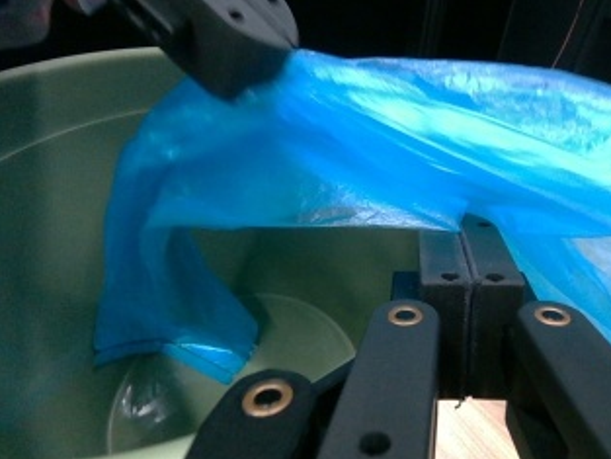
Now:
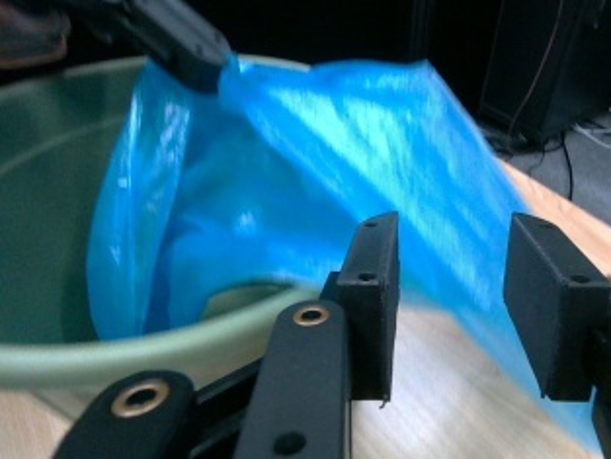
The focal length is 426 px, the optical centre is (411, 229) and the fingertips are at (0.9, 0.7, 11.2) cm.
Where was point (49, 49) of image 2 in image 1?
[23, 28]
